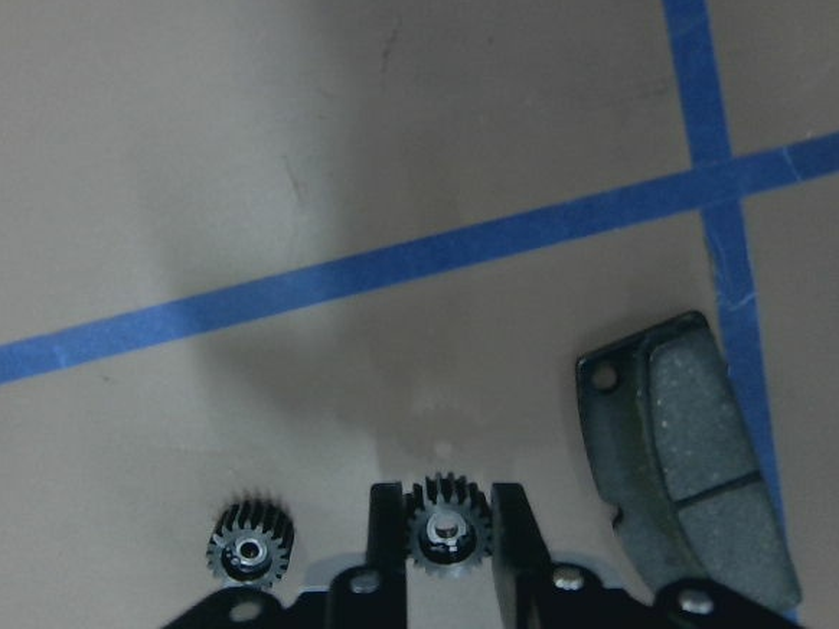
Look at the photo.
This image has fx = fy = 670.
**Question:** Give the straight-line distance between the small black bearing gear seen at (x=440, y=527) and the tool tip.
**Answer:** 0.9 centimeters

